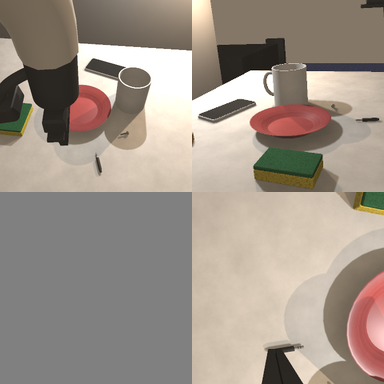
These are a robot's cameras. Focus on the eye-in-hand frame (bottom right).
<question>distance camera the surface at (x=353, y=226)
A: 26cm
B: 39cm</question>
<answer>A</answer>
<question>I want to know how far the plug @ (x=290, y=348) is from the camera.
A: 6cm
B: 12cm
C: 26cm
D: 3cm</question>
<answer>C</answer>
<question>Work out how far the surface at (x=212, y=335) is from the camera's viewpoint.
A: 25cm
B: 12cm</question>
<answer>A</answer>
